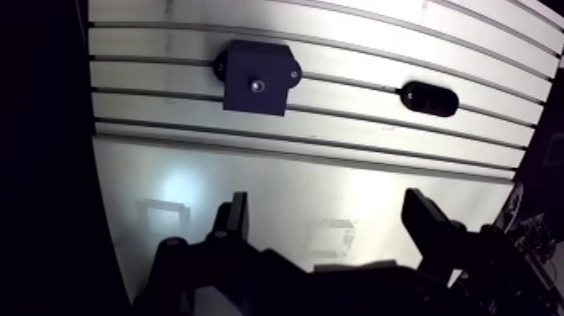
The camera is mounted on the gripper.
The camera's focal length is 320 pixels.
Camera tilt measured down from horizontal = 62°
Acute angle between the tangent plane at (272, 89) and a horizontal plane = 0°
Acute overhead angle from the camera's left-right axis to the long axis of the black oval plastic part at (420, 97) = 5°
